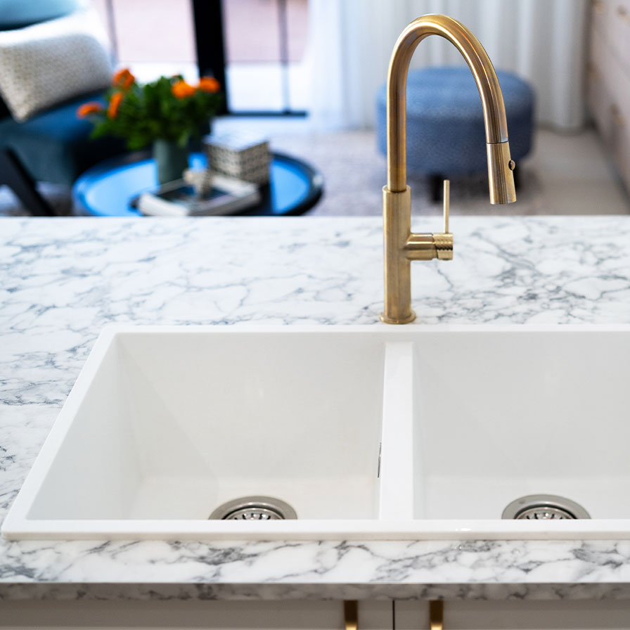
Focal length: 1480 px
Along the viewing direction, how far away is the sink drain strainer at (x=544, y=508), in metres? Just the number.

1.943

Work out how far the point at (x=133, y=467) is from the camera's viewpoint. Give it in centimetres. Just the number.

196.0

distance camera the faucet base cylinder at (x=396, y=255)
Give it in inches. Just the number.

75.1

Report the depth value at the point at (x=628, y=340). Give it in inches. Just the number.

76.6

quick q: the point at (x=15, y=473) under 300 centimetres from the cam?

Yes

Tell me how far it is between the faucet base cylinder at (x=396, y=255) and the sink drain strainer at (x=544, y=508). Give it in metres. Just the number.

0.385

